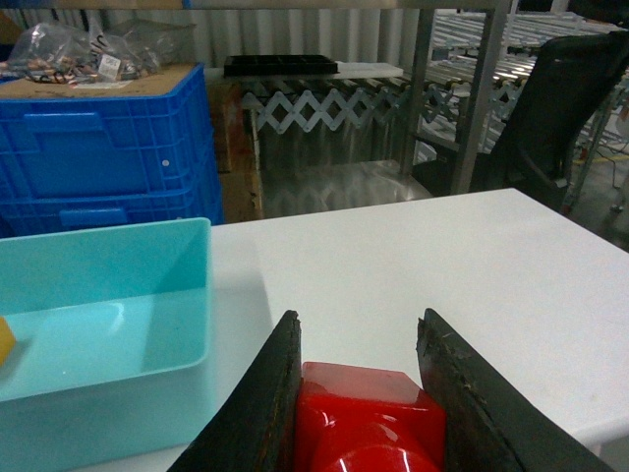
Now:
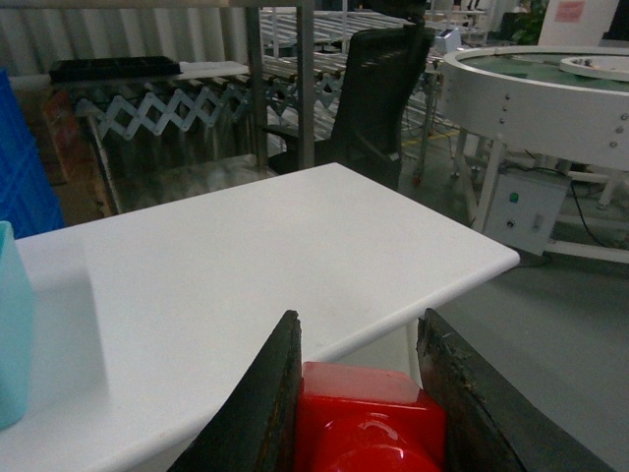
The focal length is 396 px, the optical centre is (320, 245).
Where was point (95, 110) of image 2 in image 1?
[257, 104]
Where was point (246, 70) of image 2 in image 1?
[400, 73]
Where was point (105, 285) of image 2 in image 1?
[278, 294]
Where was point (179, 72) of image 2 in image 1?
[336, 71]
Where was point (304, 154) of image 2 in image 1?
[461, 170]
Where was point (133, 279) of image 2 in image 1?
[305, 292]
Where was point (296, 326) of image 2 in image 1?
on the gripper
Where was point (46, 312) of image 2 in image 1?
[225, 313]
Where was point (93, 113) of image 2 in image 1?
[255, 107]
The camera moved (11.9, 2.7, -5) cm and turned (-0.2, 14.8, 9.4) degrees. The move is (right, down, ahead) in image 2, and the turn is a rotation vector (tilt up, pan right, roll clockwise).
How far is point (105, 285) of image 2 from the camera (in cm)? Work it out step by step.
Match in image 1: (278, 294)
Lens distortion: small
Without the rotation = (278, 294) rotated by (0.2, -14.8, -9.4) degrees = (179, 311)
Parallax in x = 179 - 105 = 74 px
Pixels from centre = 179 - 320 = -141 px
Depth = (focal length * move right - pixels from centre * move ahead) / parallax = (396 * 11.9 - (-141) * (-5)) / 74 = (4712.4 - 705) / 74 = 4007.4 / 74 = 54.2 cm
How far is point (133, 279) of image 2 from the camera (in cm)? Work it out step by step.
Match in image 1: (305, 292)
Lens distortion: small
Without the rotation = (305, 292) rotated by (0.2, -14.8, -9.4) degrees = (208, 303)
Parallax in x = 208 - 133 = 75 px
Pixels from centre = 208 - 320 = -112 px
Depth = (focal length * move right - pixels from centre * move ahead) / parallax = (396 * 11.9 - (-112) * (-5)) / 75 = (4712.4 - 560) / 75 = 4152.4 / 75 = 55.4 cm
